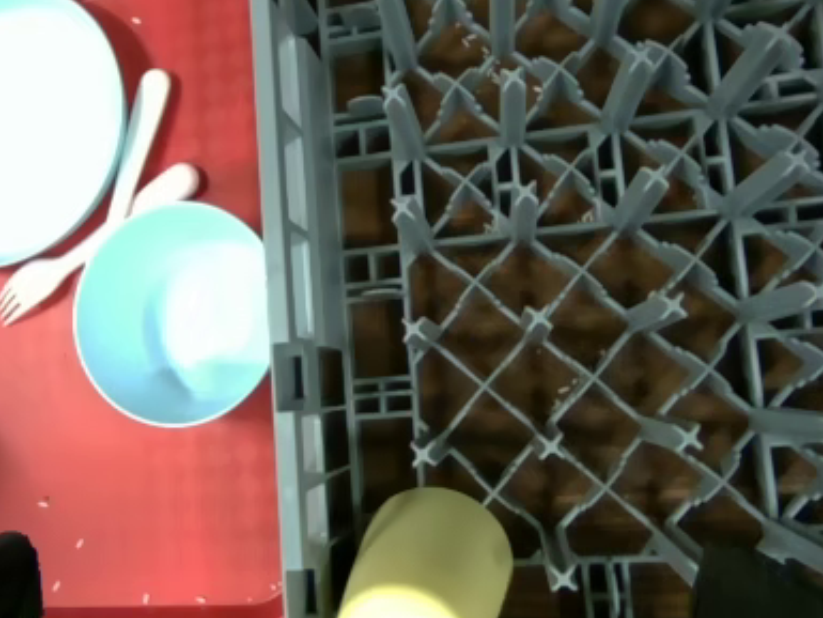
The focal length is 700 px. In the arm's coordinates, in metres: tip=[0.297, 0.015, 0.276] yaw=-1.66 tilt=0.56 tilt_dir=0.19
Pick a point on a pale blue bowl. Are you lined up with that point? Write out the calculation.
Pale blue bowl: at (169, 306)
Where the gripper would land: (458, 438)
Gap right in the picture ≈ -0.170 m
Gap up in the picture ≈ 0.075 m
Picture right, in the arm's axes = (cos(yaw), sin(yaw)) = (cos(-1.66), sin(-1.66)) = (-0.089, -0.996)
Picture up, in the arm's axes = (-sin(yaw), cos(yaw)) = (0.996, -0.089)
Move = gap right * picture right + gap up * picture up = -0.170 * (-0.089, -0.996) + 0.075 * (0.996, -0.089) = (0.090, 0.163) m
New position = tip + move = (0.297, 0.015) + (0.090, 0.163) = (0.387, 0.178) m
Length of the move = sqrt(0.090^2 + 0.163^2) = 0.186 m
Lined up (within 0.02 m)? 0.186 >= 0.02, so no
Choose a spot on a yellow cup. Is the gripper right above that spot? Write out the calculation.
Yellow cup: at (437, 563)
Where the gripper would land: (458, 438)
Gap right in the picture ≈ -0.006 m
Gap up in the picture ≈ -0.046 m
Picture right, in the arm's axes = (cos(yaw), sin(yaw)) = (cos(-1.66), sin(-1.66)) = (-0.089, -0.996)
Picture up, in the arm's axes = (-sin(yaw), cos(yaw)) = (0.996, -0.089)
Move = gap right * picture right + gap up * picture up = -0.006 * (-0.089, -0.996) + (-0.046) * (0.996, -0.089) = (-0.045, 0.010) m
New position = tip + move = (0.297, 0.015) + (-0.045, 0.010) = (0.252, 0.025) m
Length of the move = sqrt((-0.045)^2 + 0.010^2) = 0.046 m
Lined up (within 0.02 m)? 0.046 >= 0.02, so no
